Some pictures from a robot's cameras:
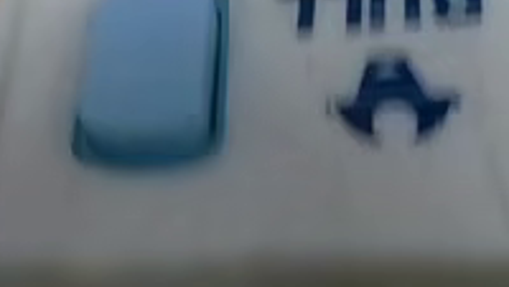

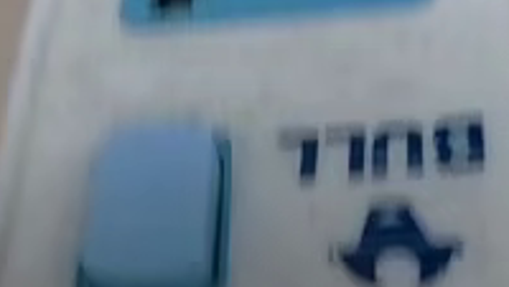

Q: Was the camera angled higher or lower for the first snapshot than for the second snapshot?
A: lower
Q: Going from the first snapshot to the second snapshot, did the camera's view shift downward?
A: no
